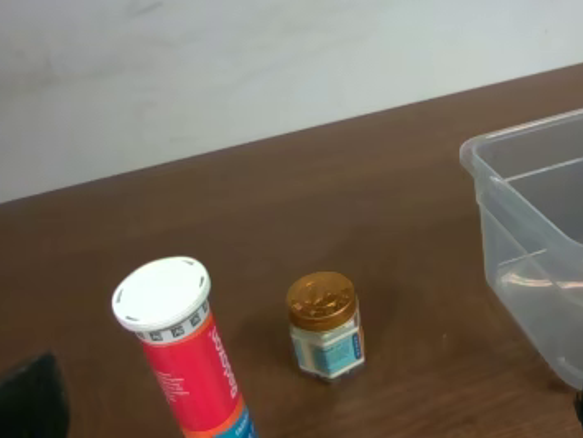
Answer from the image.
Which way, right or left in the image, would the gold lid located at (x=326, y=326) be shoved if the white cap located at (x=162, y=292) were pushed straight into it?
right
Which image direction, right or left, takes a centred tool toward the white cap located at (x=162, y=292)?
left
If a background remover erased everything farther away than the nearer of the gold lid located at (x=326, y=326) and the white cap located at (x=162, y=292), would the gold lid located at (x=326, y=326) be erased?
yes
